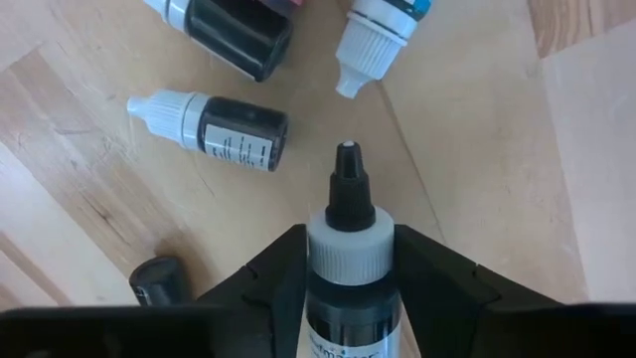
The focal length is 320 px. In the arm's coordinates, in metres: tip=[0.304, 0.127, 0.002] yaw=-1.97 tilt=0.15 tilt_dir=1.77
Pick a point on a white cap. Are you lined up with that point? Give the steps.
White cap: pixel (171, 110)
Where the gripper would land: (350, 236)
Offset right in the image ≈ -0.053 m
Offset up in the image ≈ 0.042 m
Image right, in the arm's axes = (cos(yaw), sin(yaw)) = (cos(-1.97), sin(-1.97)) = (-0.389, -0.921)
Image up, in the arm's axes = (-sin(yaw), cos(yaw)) = (0.921, -0.389)
Move = offset right × image right + offset up × image up = -0.053 × (-0.389, -0.921) + 0.042 × (0.921, -0.389) = (0.059, 0.032) m
Goal = tip + move = (0.304, 0.127) + (0.059, 0.032) = (0.363, 0.159) m
Distance to move = √(0.059² + 0.032²) = 0.067 m
Lined up (within 0.02 m)? 0.067 ≥ 0.02, so no
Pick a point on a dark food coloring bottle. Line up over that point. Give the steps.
Dark food coloring bottle: pixel (237, 28)
Where the gripper would land: (350, 236)
Offset right in the image ≈ -0.031 m
Offset up in the image ≈ 0.064 m
Image right, in the arm's axes = (cos(yaw), sin(yaw)) = (cos(-1.97), sin(-1.97)) = (-0.389, -0.921)
Image up, in the arm's axes = (-sin(yaw), cos(yaw)) = (0.921, -0.389)
Move = offset right × image right + offset up × image up = -0.031 × (-0.389, -0.921) + 0.064 × (0.921, -0.389) = (0.071, 0.004) m
Goal = tip + move = (0.304, 0.127) + (0.071, 0.004) = (0.375, 0.131) m
Distance to move = √(0.071² + 0.004²) = 0.071 m
Lined up already (within 0.02 m)? 0.071 ≥ 0.02, so no
